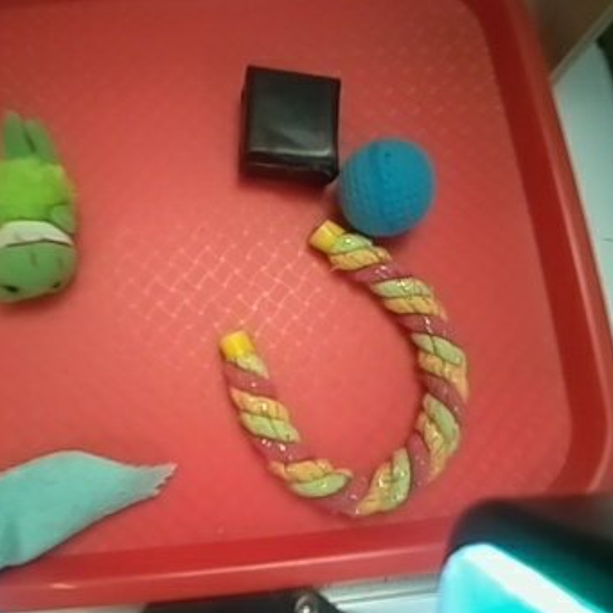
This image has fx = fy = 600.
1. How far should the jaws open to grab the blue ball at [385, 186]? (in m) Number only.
0.040
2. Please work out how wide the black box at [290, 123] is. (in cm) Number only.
4.3
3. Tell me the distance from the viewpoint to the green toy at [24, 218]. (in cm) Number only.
24.3
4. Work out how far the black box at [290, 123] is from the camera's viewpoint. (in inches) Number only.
10.1
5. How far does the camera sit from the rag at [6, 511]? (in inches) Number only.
9.2
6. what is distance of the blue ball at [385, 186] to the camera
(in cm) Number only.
24.2
